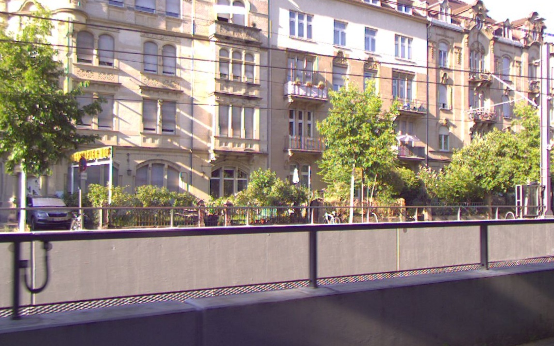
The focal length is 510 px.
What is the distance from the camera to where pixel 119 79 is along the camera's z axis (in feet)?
97.5

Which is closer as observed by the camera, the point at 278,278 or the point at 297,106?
the point at 278,278

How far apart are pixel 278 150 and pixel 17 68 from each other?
2036 cm

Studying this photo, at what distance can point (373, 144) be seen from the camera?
2558 cm

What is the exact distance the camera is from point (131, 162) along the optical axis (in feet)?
98.3

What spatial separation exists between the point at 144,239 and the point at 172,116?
21.5m

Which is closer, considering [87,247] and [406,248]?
[87,247]

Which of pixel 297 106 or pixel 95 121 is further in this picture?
pixel 297 106

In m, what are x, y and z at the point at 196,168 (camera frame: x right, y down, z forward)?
(-5.15, -0.29, 32.18)

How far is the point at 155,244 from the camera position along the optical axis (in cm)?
1107

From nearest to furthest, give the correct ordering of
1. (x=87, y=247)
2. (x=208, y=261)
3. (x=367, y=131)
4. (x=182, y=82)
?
(x=87, y=247) → (x=208, y=261) → (x=367, y=131) → (x=182, y=82)

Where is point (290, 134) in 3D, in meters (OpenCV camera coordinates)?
(0.94, -2.68, 36.47)

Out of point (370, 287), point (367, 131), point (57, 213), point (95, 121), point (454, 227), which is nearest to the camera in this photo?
point (370, 287)

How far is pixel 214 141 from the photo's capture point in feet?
105

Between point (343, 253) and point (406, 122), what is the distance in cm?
3129

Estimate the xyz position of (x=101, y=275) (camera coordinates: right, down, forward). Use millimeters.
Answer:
(-3683, 2053, 10405)

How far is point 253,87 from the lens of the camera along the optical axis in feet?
111

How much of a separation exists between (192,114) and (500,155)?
71.8ft

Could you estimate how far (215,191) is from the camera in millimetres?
33267

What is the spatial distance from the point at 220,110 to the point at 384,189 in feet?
45.5

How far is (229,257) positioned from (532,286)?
799 cm

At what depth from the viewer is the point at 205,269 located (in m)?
11.7

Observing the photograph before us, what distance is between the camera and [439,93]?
46.0 m
